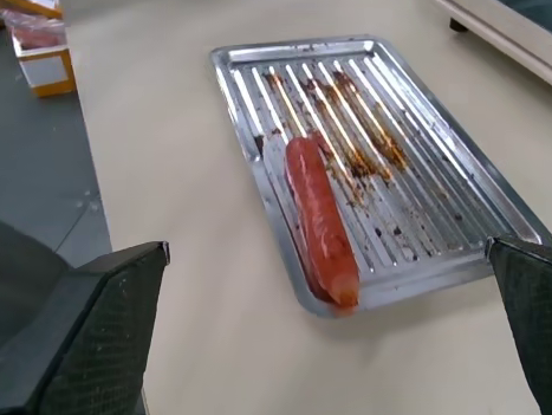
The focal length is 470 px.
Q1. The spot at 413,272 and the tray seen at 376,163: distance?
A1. 8 cm.

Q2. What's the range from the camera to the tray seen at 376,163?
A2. 27 cm.

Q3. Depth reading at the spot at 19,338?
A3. 6 cm.

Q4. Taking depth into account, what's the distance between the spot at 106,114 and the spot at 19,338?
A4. 26 cm.

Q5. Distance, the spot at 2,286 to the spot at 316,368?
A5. 32 cm.

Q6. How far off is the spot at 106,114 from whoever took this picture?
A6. 30 cm.

